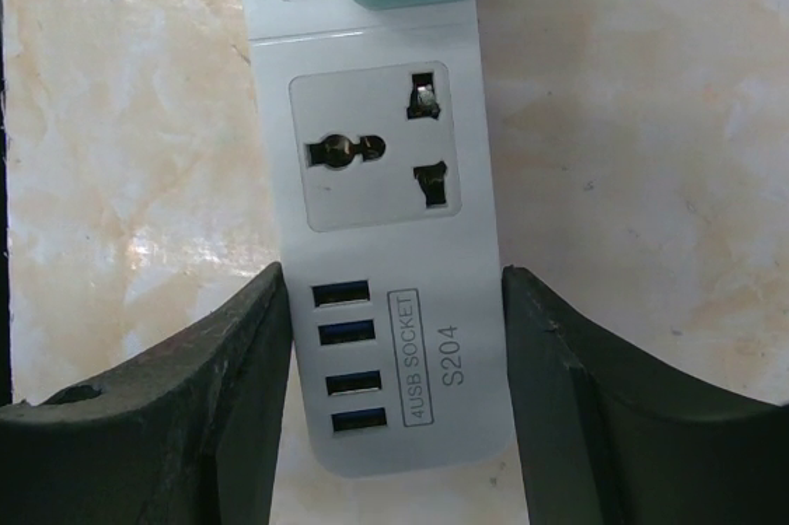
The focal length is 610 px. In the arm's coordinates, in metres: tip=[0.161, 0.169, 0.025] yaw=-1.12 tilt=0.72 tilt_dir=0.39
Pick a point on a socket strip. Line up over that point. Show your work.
Socket strip: at (390, 265)
Where the gripper would land: (406, 276)
Error right in the picture ≈ -0.004 m
Error up in the picture ≈ 0.008 m
Picture right, in the arm's axes = (cos(yaw), sin(yaw)) = (cos(-1.12), sin(-1.12)) = (0.436, -0.900)
Picture up, in the arm's axes = (-sin(yaw), cos(yaw)) = (0.900, 0.436)
Move = error right × picture right + error up × picture up = -0.004 × (0.436, -0.900) + 0.008 × (0.900, 0.436) = (0.005, 0.007) m
Target = tip + move = (0.161, 0.169) + (0.005, 0.007) = (0.166, 0.176) m
Distance to move = √(0.005² + 0.007²) = 0.009 m
Lined up before the move (within 0.02 m)? 0.009 < 0.02, so yes
